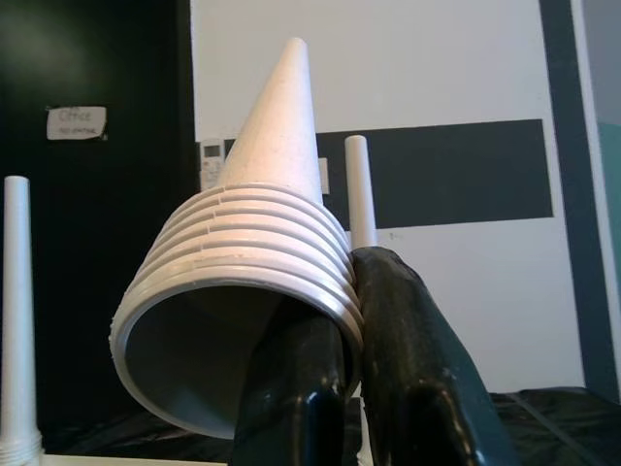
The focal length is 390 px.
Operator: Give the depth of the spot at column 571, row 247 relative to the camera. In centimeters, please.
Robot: 88.7
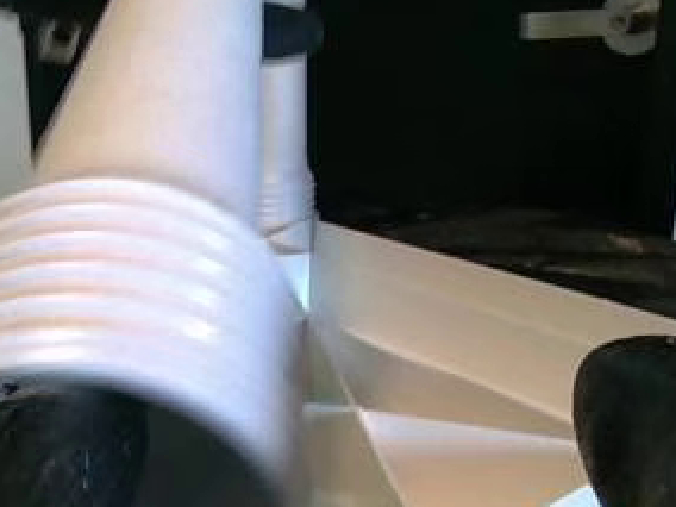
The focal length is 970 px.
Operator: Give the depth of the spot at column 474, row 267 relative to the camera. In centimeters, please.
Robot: 53.6
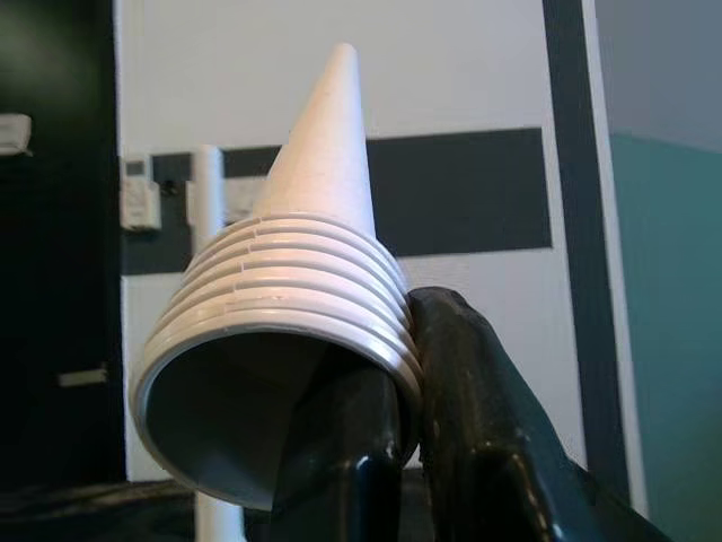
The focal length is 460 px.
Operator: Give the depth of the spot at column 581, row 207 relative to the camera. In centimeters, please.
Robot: 80.6
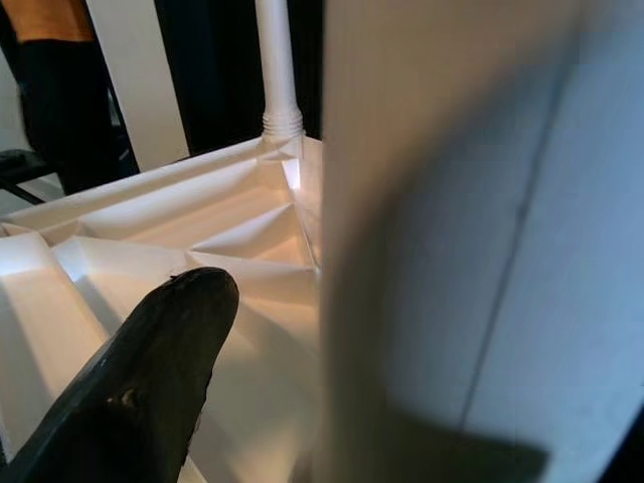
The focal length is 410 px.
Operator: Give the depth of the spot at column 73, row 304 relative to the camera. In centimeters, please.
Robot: 25.5
